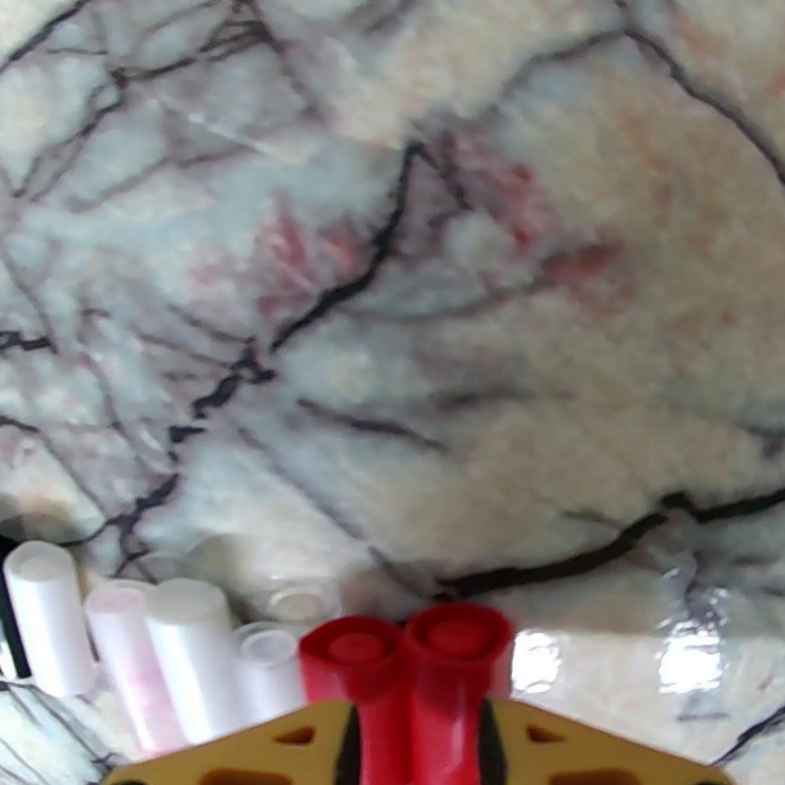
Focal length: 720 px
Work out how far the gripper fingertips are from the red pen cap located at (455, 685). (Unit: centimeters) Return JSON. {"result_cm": 0.7}
